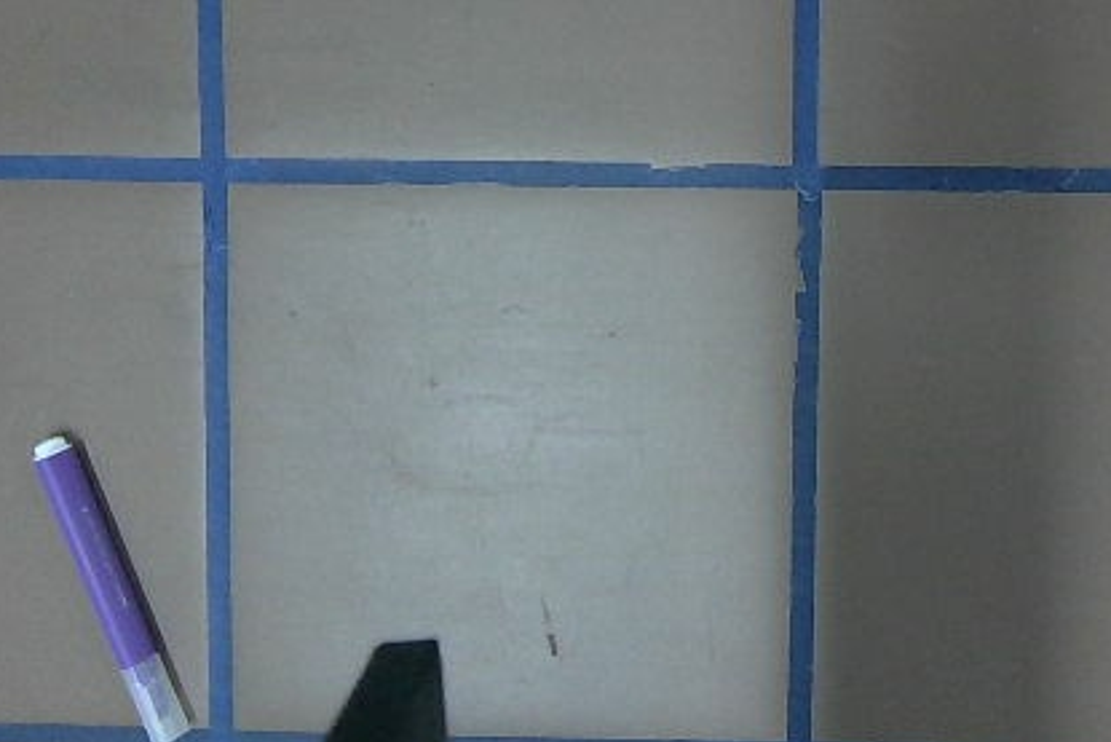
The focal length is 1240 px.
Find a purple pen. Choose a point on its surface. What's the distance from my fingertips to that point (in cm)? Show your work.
Where the fingertips would meet: at (815, 662), depth ≈ 16.0 cm
Purple pen: at (60, 467), depth ≈ 50.7 cm
Ahead = object depth - fingertip depth = 50.7 - 16.0 = 34.7 cm
Right of the fingertips ≈ -28.2 cm
Down from the fingertips ≈ 4.5 cm
Distance = sqrt(ahead^2 + right^2 + down^2) = sqrt(34.7^2 + (-28.2)^2 + 4.5^2) = 44.9 cm
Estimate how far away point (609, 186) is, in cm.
50.3
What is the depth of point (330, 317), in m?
0.509
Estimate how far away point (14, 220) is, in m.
0.509
